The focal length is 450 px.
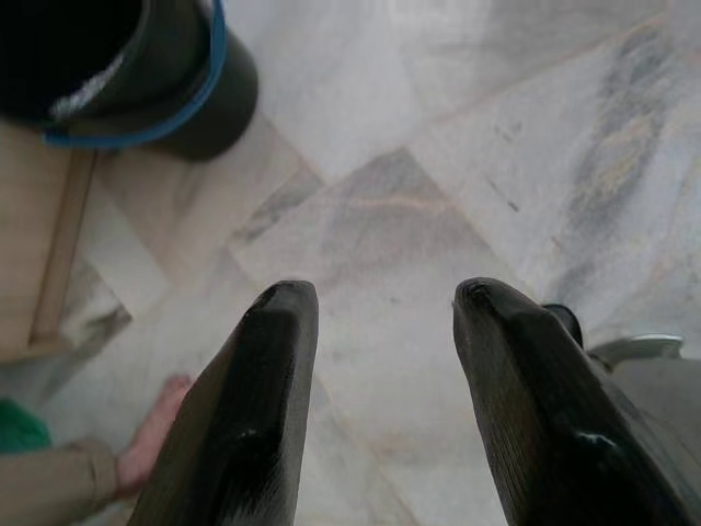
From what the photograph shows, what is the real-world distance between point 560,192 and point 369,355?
35.1 cm

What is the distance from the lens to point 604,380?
0.063 metres

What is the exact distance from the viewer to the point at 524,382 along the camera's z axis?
0.206 ft

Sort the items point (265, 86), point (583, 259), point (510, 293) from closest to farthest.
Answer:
point (510, 293) < point (583, 259) < point (265, 86)

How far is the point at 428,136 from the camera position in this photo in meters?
0.638

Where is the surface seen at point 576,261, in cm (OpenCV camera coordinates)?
(29.3, -0.7, 57.9)

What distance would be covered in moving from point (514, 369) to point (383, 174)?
0.611m

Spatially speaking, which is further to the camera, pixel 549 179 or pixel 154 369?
pixel 154 369

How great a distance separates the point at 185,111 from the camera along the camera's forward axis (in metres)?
0.535

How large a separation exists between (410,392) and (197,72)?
515 mm

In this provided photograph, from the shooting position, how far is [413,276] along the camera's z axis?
64.3 cm

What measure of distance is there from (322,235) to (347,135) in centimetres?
15.7

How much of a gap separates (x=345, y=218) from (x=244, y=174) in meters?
0.194

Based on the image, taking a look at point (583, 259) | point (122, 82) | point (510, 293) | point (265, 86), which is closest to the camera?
point (510, 293)

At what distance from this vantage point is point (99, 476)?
0.608m

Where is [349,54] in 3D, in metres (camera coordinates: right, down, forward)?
(-0.007, -0.327, 0.674)

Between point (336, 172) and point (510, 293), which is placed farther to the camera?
point (336, 172)

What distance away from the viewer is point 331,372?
2.224ft

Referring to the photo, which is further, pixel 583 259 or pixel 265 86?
pixel 265 86

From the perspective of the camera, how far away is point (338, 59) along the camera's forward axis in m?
0.679

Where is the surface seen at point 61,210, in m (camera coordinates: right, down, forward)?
(-0.520, -0.100, 0.778)

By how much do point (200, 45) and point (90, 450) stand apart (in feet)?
1.898

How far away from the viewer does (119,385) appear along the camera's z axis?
813 mm
